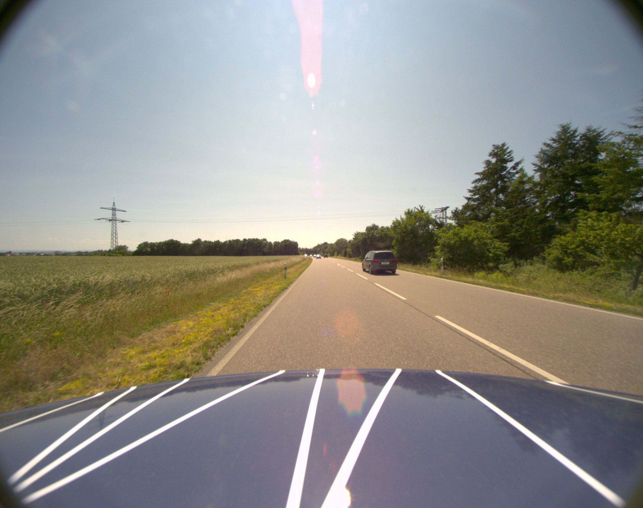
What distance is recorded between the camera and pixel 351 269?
78.0 feet

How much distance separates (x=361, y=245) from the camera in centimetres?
4966

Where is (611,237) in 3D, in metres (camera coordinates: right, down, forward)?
(10.77, -0.72, 8.43)

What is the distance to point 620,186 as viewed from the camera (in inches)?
547

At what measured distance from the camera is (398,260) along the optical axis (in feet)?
44.1

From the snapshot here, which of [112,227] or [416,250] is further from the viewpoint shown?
[112,227]

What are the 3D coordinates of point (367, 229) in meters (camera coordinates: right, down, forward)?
(9.27, -5.63, 47.34)

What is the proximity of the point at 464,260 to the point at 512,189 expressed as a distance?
1329 cm

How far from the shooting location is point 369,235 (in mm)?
45335

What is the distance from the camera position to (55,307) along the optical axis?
19.0 feet

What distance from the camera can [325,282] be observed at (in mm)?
13302

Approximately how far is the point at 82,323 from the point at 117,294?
2818 mm

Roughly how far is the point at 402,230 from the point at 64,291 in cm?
2788

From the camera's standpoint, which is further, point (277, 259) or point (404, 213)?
point (277, 259)

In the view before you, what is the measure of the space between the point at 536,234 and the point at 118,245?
256 feet

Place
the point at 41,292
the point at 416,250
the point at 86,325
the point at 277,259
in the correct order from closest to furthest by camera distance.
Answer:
the point at 86,325
the point at 41,292
the point at 416,250
the point at 277,259

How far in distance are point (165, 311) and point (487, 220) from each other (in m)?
31.6

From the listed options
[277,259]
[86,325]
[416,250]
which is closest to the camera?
[86,325]

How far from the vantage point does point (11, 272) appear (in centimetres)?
1396

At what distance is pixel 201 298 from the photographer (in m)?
8.80

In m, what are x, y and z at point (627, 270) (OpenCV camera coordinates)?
(11.28, 0.51, 8.37)

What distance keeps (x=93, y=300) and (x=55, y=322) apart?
1928 millimetres

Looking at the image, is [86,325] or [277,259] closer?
[86,325]
